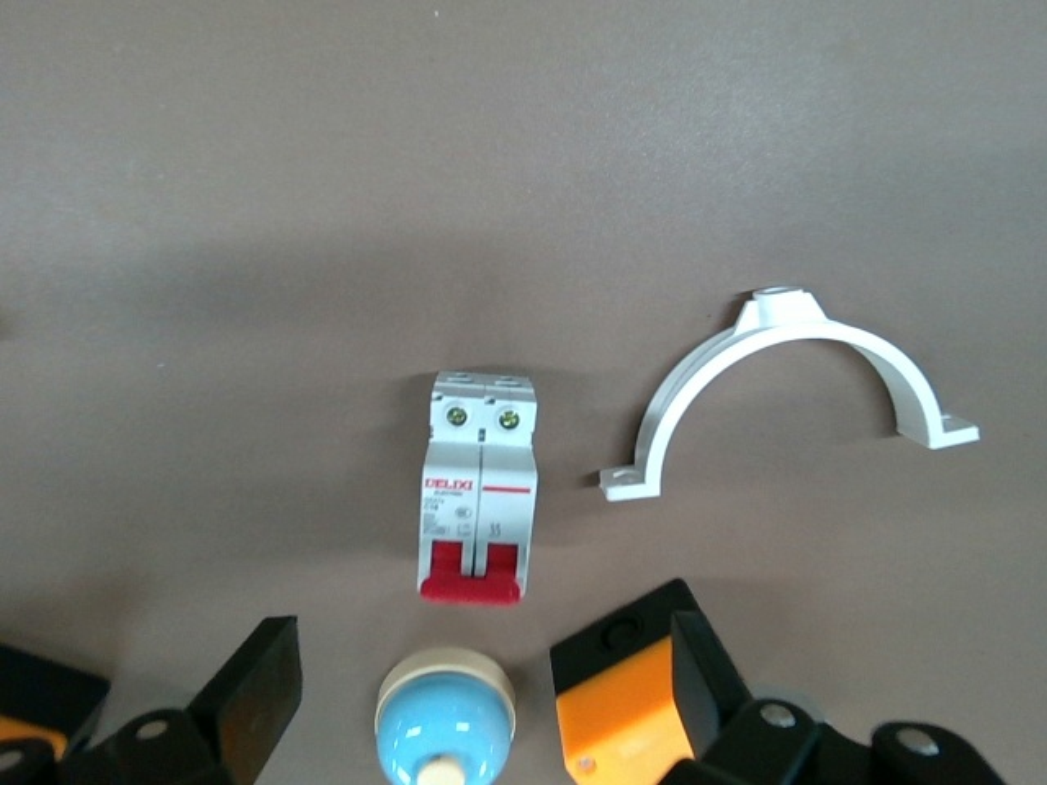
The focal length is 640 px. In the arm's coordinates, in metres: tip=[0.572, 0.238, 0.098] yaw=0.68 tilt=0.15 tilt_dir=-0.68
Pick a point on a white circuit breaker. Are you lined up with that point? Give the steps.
White circuit breaker: pixel (481, 473)
Spot straight below the gripper: (488, 554)
Error right in the picture ≈ -0.001 m
Error up in the picture ≈ 0.027 m
Picture right, in the arm's axes = (cos(yaw), sin(yaw)) = (cos(0.68), sin(0.68)) = (0.778, 0.629)
Picture up, in the arm's axes = (-sin(yaw), cos(yaw)) = (-0.629, 0.778)
Move = error right × picture right + error up × picture up = -0.001 × (0.778, 0.629) + 0.027 × (-0.629, 0.778) = (-0.018, 0.020) m
Target = tip + move = (0.572, 0.238) + (-0.018, 0.020) = (0.554, 0.258) m
Length of the move = √((-0.018)² + 0.020²) = 0.027 m
Lined up (within 0.02 m)? 0.027 ≥ 0.02, so no
